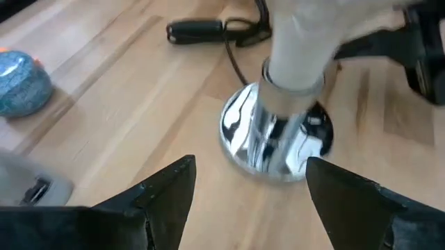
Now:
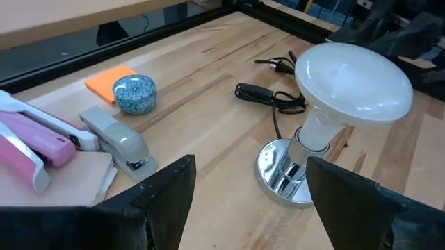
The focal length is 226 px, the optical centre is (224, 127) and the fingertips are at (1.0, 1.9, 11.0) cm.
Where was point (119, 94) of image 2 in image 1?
out of view
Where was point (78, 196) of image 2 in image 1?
out of view
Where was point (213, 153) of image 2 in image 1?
[158, 136]
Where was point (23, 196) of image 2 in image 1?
out of view
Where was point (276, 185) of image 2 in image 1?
[256, 158]
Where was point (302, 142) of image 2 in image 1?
[277, 83]
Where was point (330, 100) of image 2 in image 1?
out of view
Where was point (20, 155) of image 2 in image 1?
out of view
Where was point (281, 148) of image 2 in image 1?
[251, 99]
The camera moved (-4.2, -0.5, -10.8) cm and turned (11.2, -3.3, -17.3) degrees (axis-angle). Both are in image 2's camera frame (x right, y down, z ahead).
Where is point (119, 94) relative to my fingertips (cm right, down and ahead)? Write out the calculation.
Match in image 1: out of view, so can't triangulate
Depth by eye ~ 31.6 cm
Right of the camera = (x - centre x) * depth / focal length = (119 - 224) * 31.6 / 226 = -14.7 cm
Down from the camera = (y - centre y) * depth / focal length = (94 - 127) * 31.6 / 226 = -4.6 cm
Offset = (right, down, depth) - fingertips = (-14.7, -4.6, 31.6) - (1.0, 1.9, 11.0) = (-15.7, -6.5, 20.6) cm
If I closed now, would that point be between the fingertips? no
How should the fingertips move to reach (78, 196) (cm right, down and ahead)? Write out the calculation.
Match in image 1: out of view, so can't triangulate
Depth by eye ~ 23.6 cm
Right of the camera ~ -15.4 cm
Down from the camera ~ 7.3 cm
Offset = (right, down, depth) - fingertips = (-15.4, 7.3, 23.6) - (1.0, 1.9, 11.0) = (-16.4, 5.4, 12.6) cm
If I closed now, would that point be between the fingertips? no
